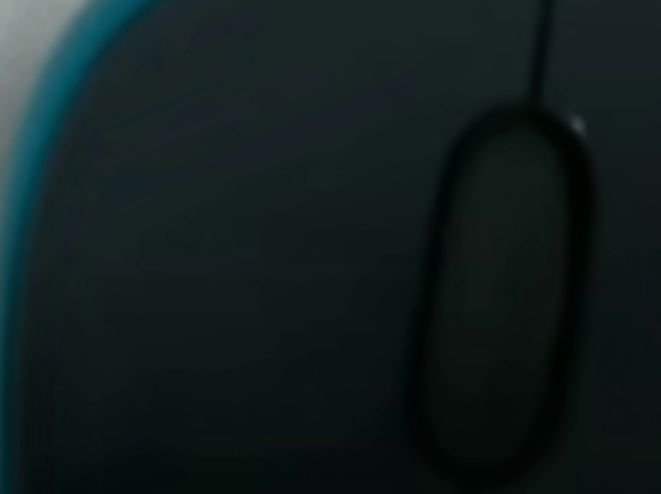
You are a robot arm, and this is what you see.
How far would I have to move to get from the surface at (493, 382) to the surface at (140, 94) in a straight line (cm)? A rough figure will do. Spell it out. three centimetres
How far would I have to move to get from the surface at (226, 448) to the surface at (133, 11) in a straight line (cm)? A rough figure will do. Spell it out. three centimetres
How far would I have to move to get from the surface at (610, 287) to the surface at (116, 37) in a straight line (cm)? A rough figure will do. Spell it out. four centimetres
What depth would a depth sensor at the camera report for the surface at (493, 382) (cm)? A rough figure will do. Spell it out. nine centimetres
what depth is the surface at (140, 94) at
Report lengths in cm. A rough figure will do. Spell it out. ten centimetres
